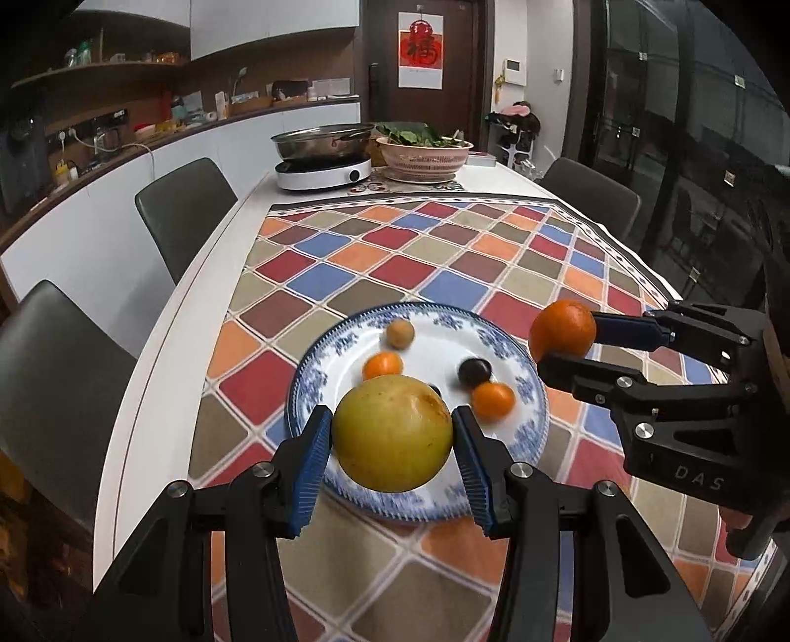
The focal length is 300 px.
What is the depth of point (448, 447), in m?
0.111
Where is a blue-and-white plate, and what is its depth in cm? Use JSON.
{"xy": [451, 335], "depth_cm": 30.0}
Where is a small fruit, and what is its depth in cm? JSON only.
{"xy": [492, 400], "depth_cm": 22.1}
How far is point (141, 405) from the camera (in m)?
0.236
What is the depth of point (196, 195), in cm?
64.7
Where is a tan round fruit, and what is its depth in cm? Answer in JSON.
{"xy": [390, 424], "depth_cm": 10.3}
